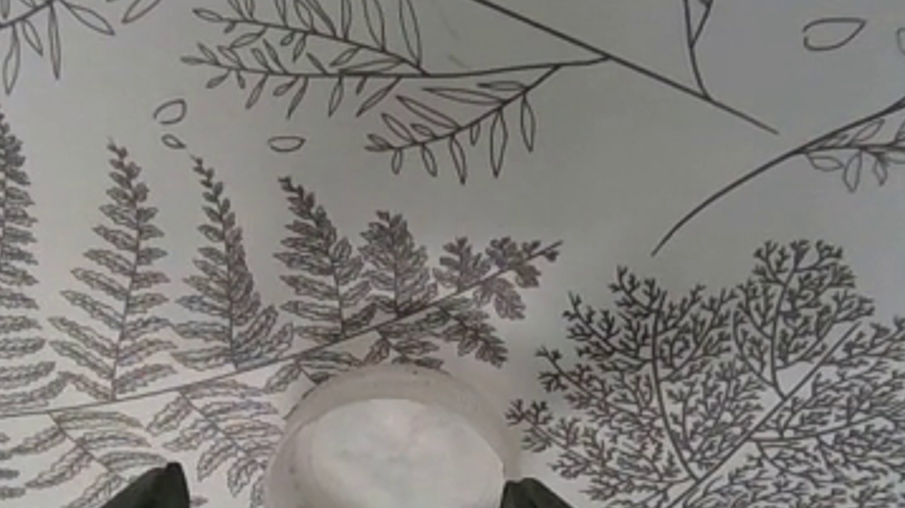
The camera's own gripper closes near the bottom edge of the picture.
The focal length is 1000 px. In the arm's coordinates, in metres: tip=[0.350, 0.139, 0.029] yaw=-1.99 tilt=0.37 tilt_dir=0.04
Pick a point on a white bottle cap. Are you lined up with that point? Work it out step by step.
White bottle cap: at (395, 458)
Spot straight below the gripper: (361, 428)
Error right in the picture ≈ 0.006 m
Error up in the picture ≈ -0.006 m
Picture right, in the arm's axes = (cos(yaw), sin(yaw)) = (cos(-1.99), sin(-1.99)) = (-0.407, -0.913)
Picture up, in the arm's axes = (-sin(yaw), cos(yaw)) = (0.913, -0.407)
Move = error right × picture right + error up × picture up = 0.006 × (-0.407, -0.913) + (-0.006) × (0.913, -0.407) = (-0.008, -0.003) m
Goal = tip + move = (0.350, 0.139) + (-0.008, -0.003) = (0.342, 0.136) m
Length of the move = √((-0.008)² + (-0.003)²) = 0.009 m
Lined up (within 0.02 m)? 0.009 < 0.02, so yes
